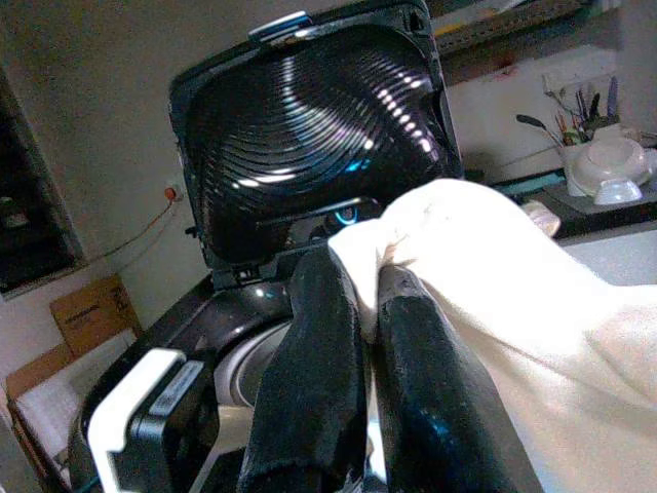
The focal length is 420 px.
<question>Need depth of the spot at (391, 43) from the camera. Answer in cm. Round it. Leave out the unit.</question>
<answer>63</answer>
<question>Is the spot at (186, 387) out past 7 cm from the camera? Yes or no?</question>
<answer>Yes</answer>
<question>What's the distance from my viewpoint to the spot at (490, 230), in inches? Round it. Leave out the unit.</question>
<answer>4</answer>
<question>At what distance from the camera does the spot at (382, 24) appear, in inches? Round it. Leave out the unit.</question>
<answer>25</answer>
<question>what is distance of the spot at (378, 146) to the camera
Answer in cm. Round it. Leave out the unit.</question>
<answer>66</answer>
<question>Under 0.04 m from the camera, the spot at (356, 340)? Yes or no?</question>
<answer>No</answer>
